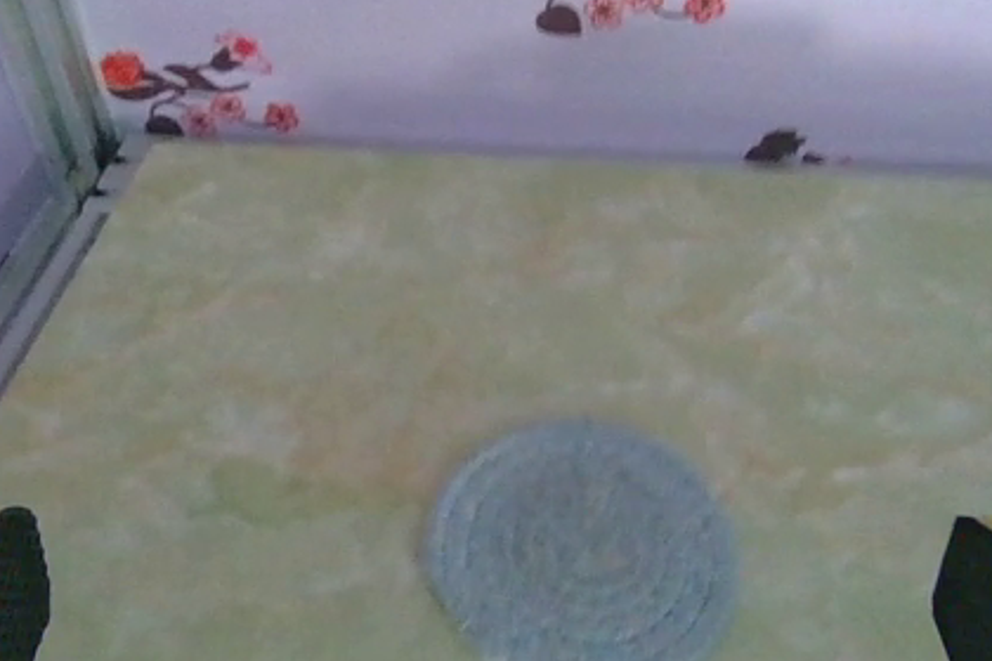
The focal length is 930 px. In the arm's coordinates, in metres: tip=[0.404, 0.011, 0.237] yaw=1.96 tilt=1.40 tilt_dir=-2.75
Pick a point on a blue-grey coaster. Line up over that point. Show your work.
Blue-grey coaster: pixel (577, 553)
Spot straight below the gripper: below the image
Offset right in the image ≈ 0.029 m
Offset up in the image ≈ 0.124 m
Image right, in the arm's axes = (cos(yaw), sin(yaw)) = (cos(1.96), sin(1.96)) = (-0.379, 0.925)
Image up, in the arm's axes = (-sin(yaw), cos(yaw)) = (-0.925, -0.379)
Move = offset right × image right + offset up × image up = 0.029 × (-0.379, 0.925) + 0.124 × (-0.925, -0.379) = (-0.126, -0.020) m
Goal = tip + move = (0.404, 0.011) + (-0.126, -0.020) = (0.278, -0.009) m
Distance to move = √((-0.126)² + (-0.020)²) = 0.128 m
Lined up before the move (within 0.02 m)? 0.128 ≥ 0.02, so no
